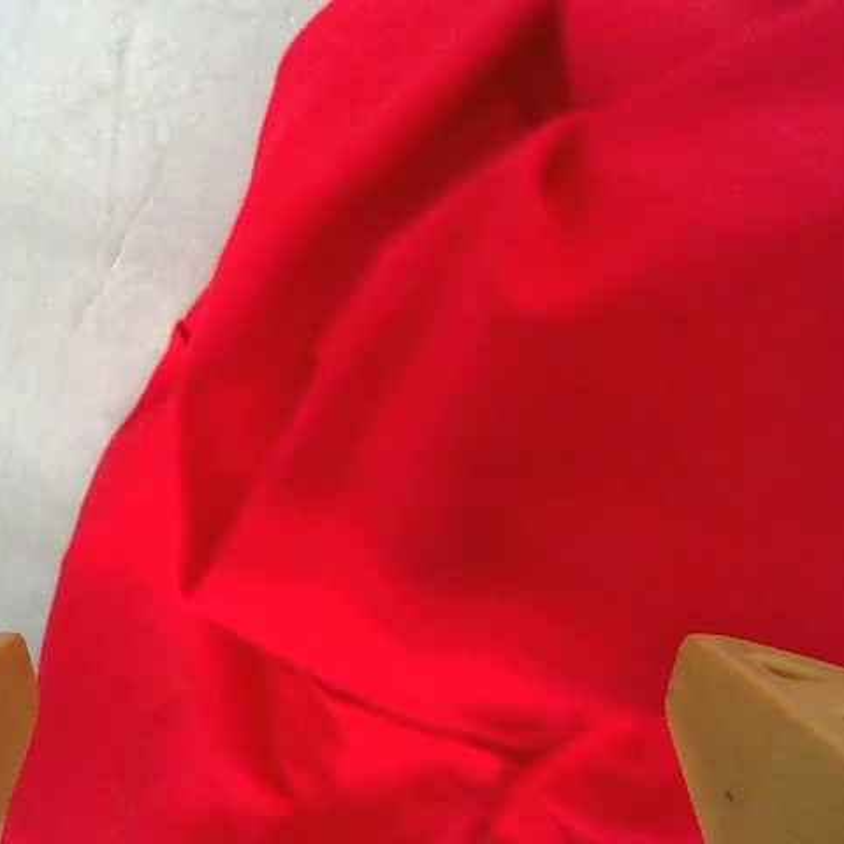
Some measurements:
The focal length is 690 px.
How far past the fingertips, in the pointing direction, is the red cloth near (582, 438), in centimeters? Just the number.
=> 4.8
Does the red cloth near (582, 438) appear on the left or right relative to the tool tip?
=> right
